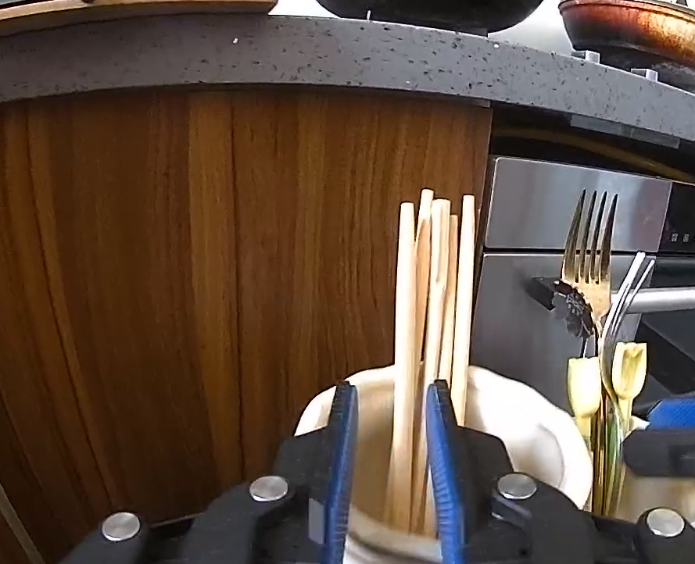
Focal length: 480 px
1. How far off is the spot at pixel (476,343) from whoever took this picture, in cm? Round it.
About 40 cm from the camera.
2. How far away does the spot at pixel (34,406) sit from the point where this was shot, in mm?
The camera is 349 mm from the spot at pixel (34,406).
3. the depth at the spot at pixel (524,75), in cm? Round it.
About 29 cm from the camera.
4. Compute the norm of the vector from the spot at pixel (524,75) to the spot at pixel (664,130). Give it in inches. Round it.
About 6 in, straight-line.
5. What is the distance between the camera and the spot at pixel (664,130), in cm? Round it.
Looks like 33 cm.
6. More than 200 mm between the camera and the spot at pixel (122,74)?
Yep
